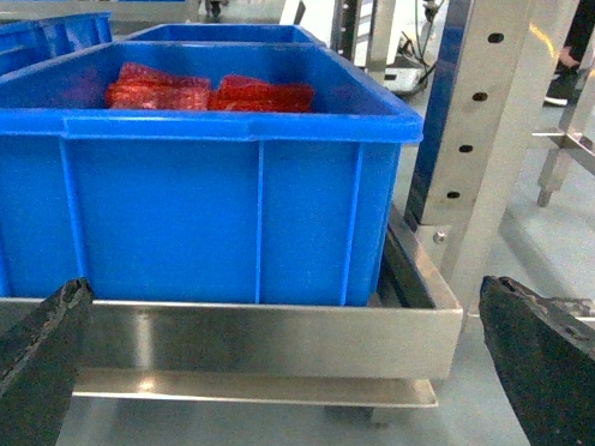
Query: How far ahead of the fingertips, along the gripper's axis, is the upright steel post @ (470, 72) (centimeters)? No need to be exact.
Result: About 33cm.
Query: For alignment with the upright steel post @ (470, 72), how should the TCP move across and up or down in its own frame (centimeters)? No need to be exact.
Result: 18cm right and 5cm down.
